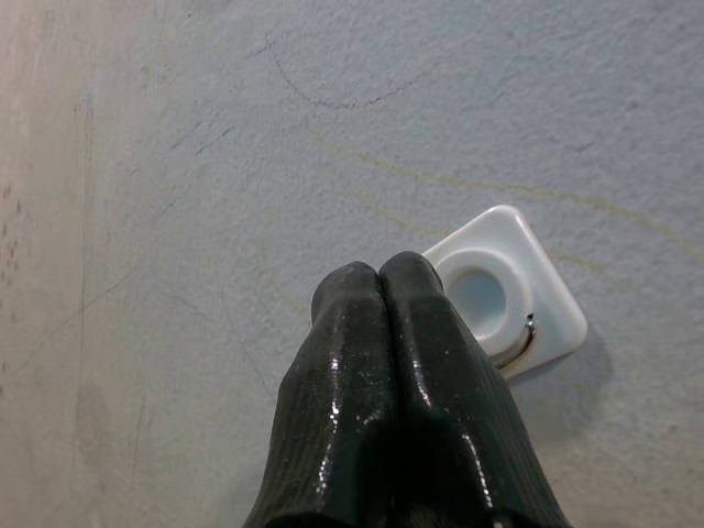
> Give me the depth of the spot at pixel [178, 495]. In cm, please.
20.9cm.
> If you measured straight from the spot at pixel [685, 431] to the spot at pixel [155, 267] with a ruler, what would you get in cm?
22.4cm.
> I'd like the distance from the camera to the spot at pixel [420, 199]. In cm, please.
13.6cm.
> Pick the nearer of the spot at pixel [108, 210] and the spot at pixel [554, 476].
The spot at pixel [554, 476].
> How far is the spot at pixel [685, 431] from me, looking through this camera in cm?
9.4cm.
> Report the point-to-point distance between the spot at pixel [420, 199] and the spot at pixel [108, 210]. In cm, please.
21.6cm.
